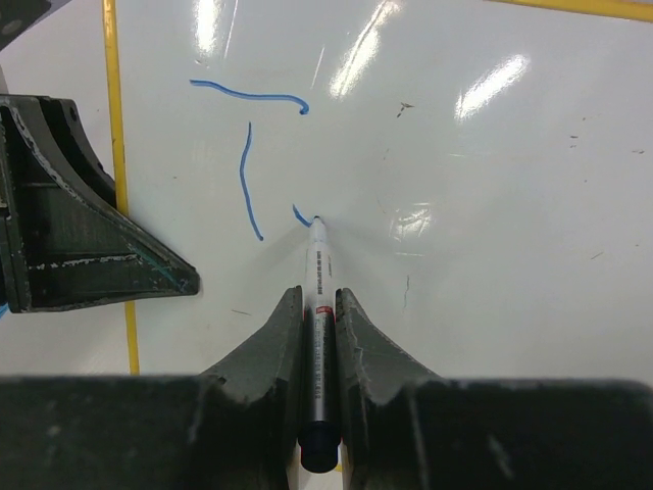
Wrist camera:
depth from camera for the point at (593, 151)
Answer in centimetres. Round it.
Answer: around 19 cm
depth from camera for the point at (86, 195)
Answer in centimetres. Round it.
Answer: around 21 cm
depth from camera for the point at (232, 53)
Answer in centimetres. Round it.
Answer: around 19 cm
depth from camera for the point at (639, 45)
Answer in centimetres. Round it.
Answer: around 17 cm
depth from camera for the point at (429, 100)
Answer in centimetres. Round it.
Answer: around 19 cm
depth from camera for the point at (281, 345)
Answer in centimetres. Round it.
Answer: around 9 cm
